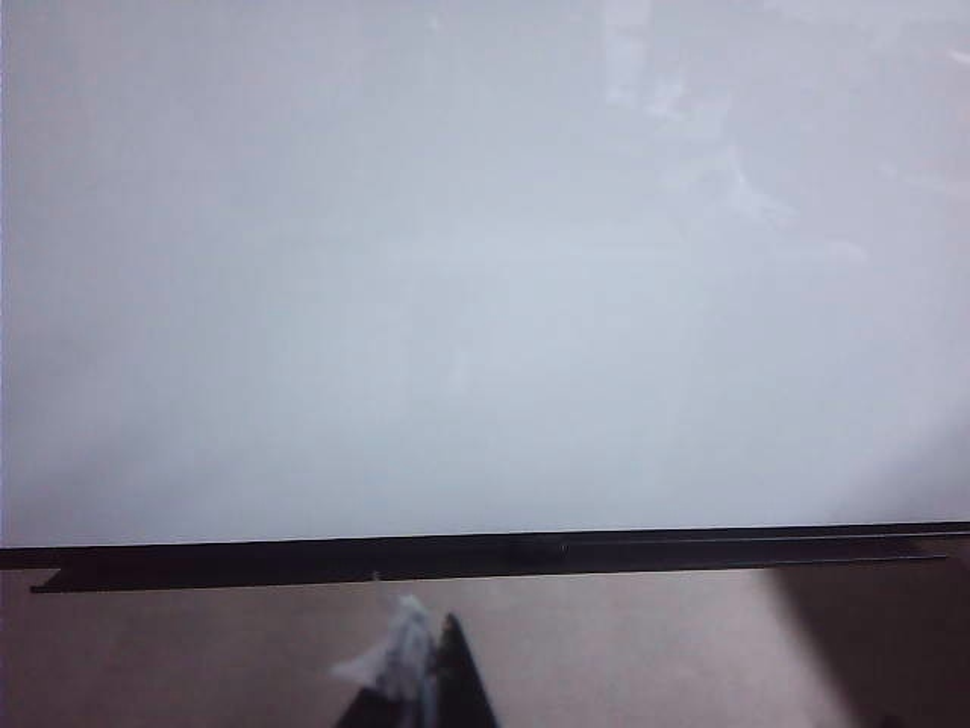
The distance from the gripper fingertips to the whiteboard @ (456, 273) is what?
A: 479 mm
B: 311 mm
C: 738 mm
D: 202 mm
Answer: B
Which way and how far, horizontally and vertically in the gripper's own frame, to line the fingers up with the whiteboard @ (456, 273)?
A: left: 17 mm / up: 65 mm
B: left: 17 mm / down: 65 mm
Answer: B
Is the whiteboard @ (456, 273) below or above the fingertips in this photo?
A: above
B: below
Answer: A
